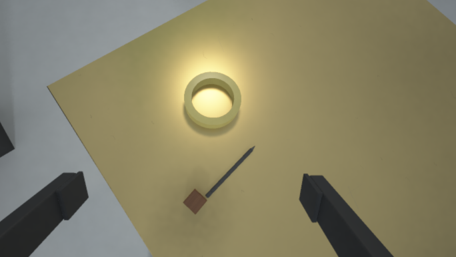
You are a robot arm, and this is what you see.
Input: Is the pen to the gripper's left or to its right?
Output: Right, judging by the image.
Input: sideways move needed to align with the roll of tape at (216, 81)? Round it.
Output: Close to 0.01 m right.
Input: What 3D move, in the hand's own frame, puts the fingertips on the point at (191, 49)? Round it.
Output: Move the gripper 0.04 m left, 0.07 m up and 0.36 m forward.
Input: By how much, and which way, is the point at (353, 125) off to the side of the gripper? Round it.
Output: 0.28 m right.
